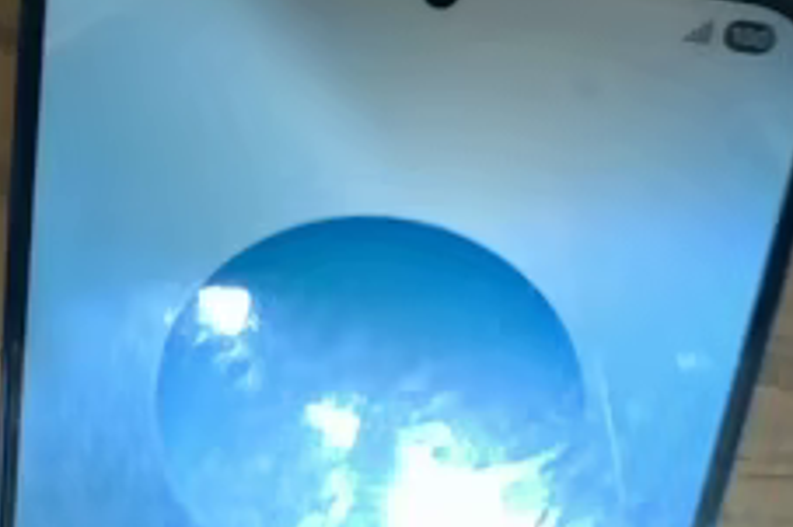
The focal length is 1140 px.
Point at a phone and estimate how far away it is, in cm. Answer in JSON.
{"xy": [413, 155], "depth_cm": 10.7}
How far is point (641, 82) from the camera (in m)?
0.10
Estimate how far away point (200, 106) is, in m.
0.11
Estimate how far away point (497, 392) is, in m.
0.11
